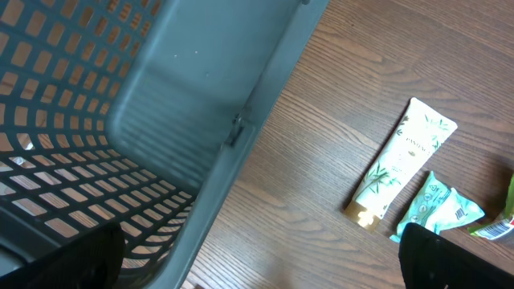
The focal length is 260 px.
Which is nearer the fingertip pads, the packet @ (442, 209) or the basket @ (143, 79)? Reply in plain English. Answer: Between the packet @ (442, 209) and the basket, my fingertips are closest to the packet.
Euclidean distance, fingertips → the tube @ (426, 128), in millimetres? Reply in plain English. Answer: The tube @ (426, 128) sits 394 millimeters from the gripper's fingertips.
